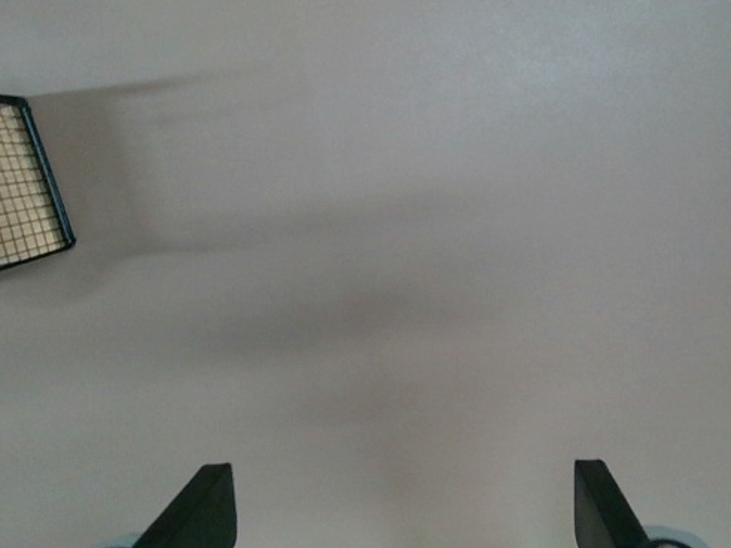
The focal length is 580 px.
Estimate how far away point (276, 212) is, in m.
0.600
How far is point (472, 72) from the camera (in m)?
0.560
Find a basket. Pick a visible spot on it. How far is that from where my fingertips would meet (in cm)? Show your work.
Where the fingertips would meet: at (404, 469), depth ≈ 16.4 cm
Basket: at (15, 185), depth ≈ 56.1 cm
Forward = object depth − fingertip depth = 56.1 − 16.4 = 39.7 cm
Right of the fingertips ≈ -40.9 cm
Down from the fingertips ≈ -13.3 cm
Straight-line distance = √(forward² + right² + down²) = √(39.7² + (-40.9)² + (-13.3)²) = 58.5 cm
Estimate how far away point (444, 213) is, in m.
0.595
